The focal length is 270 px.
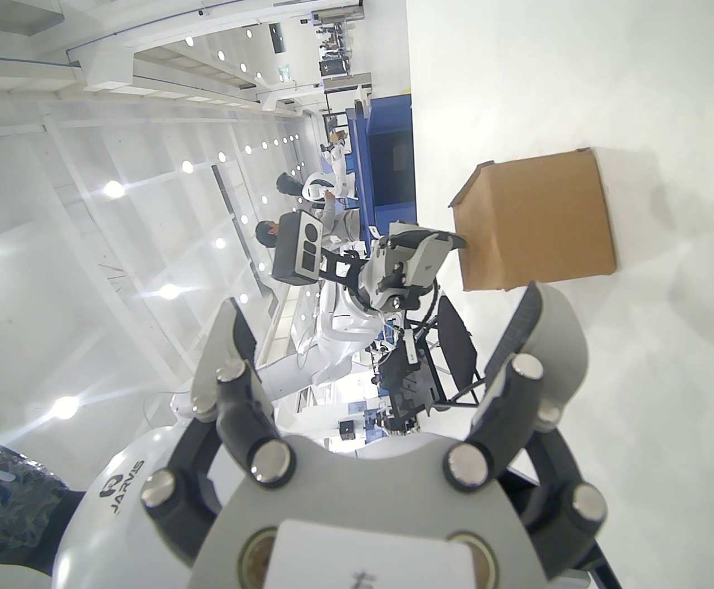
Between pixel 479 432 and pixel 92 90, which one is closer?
pixel 479 432

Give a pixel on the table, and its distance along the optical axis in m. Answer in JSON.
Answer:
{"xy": [641, 111], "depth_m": 0.140}

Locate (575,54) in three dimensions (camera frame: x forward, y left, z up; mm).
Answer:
(175, -145, 158)

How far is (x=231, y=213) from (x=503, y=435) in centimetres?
668.8

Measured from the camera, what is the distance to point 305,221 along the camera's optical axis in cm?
25.0

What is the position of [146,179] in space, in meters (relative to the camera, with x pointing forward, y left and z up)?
(3.982, 3.495, 1.594)

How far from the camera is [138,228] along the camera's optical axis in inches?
147.63

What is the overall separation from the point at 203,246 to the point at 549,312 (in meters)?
5.82

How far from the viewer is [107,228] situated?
328.4 centimetres

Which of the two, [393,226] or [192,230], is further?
[192,230]

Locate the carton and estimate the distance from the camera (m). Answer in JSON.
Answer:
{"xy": [536, 217], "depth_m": 0.178}

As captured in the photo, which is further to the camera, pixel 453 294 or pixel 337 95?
pixel 337 95

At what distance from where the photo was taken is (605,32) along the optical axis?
14.9 cm

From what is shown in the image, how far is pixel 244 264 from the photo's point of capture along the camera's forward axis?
596.7 centimetres

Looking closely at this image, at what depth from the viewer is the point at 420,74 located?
0.50 meters

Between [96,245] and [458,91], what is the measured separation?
4.62 m

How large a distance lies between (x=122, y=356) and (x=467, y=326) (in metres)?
4.56

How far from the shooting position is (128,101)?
373.3cm

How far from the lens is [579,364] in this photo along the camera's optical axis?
2.88 inches
